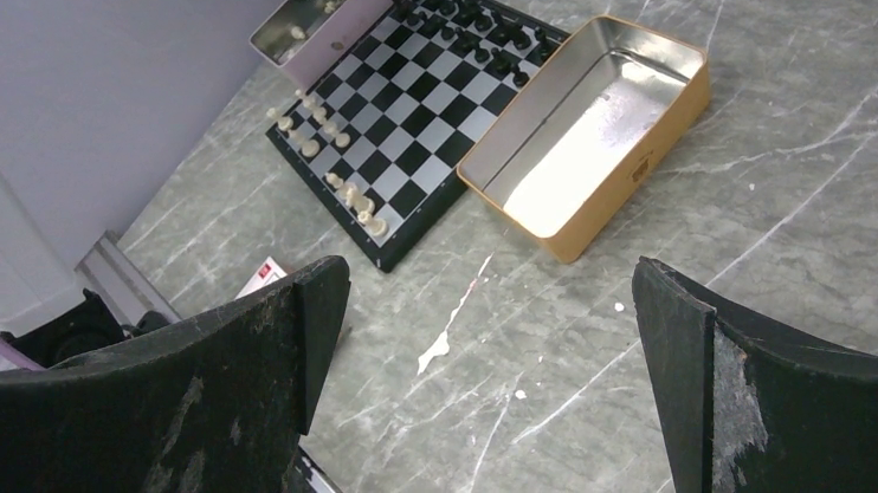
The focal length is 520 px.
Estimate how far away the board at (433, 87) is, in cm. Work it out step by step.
Real span ≈ 27.9 cm
Endpoints: (325, 204), (509, 7)
Apparent span = sqrt((509 - 325)^2 + (204 - 7)^2) = 270 px
Distance from the camera = focal length * real span / apparent span = 520 * 27.9 / 270 = 53.7 cm
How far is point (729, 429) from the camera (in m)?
0.085
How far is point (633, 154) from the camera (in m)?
0.368
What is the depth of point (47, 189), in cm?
60.9
